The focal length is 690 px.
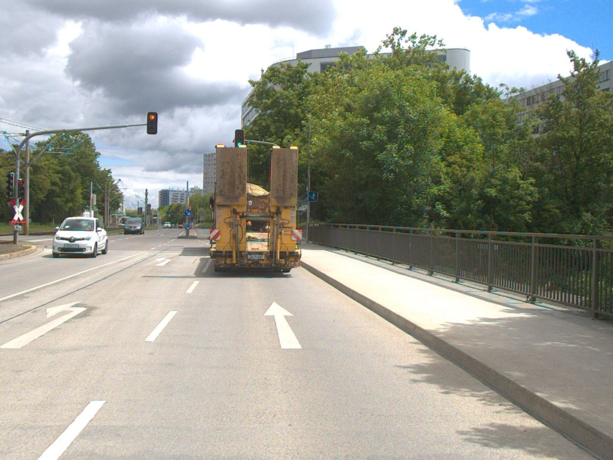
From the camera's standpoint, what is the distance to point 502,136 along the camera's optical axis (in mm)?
38066

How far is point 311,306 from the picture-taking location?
12766 millimetres

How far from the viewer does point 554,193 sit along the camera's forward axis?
133 feet

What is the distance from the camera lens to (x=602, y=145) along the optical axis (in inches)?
1512

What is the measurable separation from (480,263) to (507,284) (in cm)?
157

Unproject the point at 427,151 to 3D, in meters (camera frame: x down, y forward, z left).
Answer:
(-3.96, 36.88, -6.39)

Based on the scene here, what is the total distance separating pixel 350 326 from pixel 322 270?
976cm

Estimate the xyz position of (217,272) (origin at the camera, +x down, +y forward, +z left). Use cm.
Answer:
(121, 2049, 265)

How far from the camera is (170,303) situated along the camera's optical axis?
511 inches

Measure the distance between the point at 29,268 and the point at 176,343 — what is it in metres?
14.2

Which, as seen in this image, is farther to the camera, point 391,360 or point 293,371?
point 391,360

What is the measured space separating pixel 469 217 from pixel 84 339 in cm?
3071

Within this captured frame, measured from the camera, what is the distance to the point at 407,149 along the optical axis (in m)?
33.9

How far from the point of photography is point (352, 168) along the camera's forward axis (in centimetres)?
3553

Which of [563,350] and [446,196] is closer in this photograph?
[563,350]

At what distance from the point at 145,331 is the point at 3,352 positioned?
199 centimetres

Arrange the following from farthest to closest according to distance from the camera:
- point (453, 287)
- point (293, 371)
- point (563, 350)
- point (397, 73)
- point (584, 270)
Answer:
point (397, 73) → point (453, 287) → point (584, 270) → point (563, 350) → point (293, 371)

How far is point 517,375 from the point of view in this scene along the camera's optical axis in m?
6.52

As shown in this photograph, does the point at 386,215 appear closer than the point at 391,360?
No

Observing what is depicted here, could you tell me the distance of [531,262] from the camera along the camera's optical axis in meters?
12.8

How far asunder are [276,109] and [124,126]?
23.3 meters

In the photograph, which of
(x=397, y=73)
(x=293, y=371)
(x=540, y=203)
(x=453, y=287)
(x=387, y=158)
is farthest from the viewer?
(x=540, y=203)

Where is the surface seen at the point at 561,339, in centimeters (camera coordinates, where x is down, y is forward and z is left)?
(126, 845, -307)
